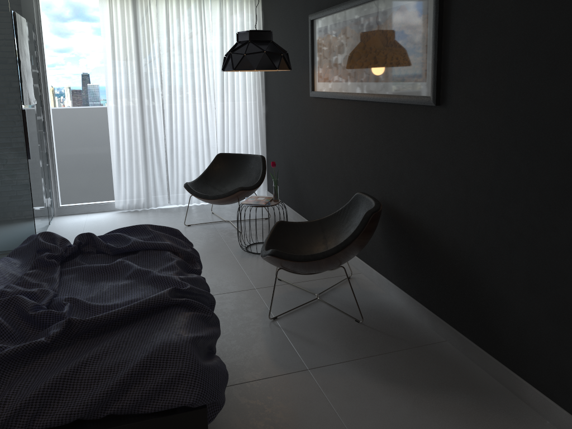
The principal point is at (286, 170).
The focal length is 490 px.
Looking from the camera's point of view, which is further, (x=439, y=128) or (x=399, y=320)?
(x=399, y=320)

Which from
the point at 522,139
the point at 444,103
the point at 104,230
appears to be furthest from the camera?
the point at 104,230

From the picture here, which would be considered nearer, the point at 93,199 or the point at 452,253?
the point at 452,253

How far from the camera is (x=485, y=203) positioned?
246cm

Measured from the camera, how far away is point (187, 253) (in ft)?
8.93

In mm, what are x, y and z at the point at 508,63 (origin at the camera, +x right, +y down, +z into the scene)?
(1014, -485, 2247)

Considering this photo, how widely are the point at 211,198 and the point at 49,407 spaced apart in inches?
128

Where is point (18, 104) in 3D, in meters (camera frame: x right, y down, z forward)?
(-2.31, -0.57, 4.26)

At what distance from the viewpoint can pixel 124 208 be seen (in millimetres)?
5778

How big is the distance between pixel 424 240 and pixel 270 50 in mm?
1930

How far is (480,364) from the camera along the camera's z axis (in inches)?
101

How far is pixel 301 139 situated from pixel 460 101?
2475 millimetres

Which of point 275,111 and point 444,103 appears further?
point 275,111

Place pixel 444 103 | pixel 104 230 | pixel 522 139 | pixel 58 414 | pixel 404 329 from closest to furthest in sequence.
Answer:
1. pixel 58 414
2. pixel 522 139
3. pixel 444 103
4. pixel 404 329
5. pixel 104 230

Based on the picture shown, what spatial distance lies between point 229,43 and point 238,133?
1070mm

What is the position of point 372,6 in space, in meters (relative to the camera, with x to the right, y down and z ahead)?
(0.59, -1.12, 3.38)

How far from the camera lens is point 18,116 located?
428 cm

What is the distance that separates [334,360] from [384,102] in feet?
5.51

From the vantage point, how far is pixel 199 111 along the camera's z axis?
19.3 feet

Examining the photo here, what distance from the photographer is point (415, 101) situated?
9.58 feet

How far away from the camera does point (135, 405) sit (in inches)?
67.7

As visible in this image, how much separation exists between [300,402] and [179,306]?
748 millimetres

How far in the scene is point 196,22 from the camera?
568 centimetres
